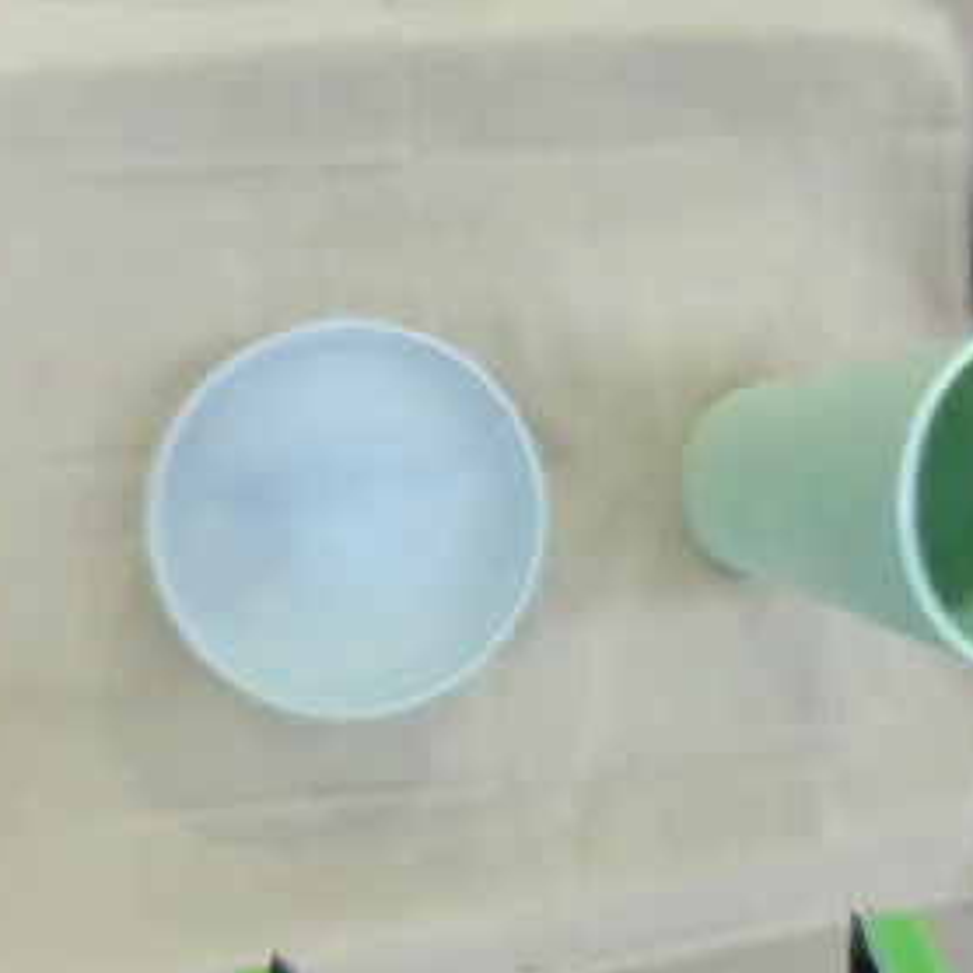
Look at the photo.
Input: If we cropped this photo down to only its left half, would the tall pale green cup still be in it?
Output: no
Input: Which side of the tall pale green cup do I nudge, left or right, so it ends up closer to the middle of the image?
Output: right
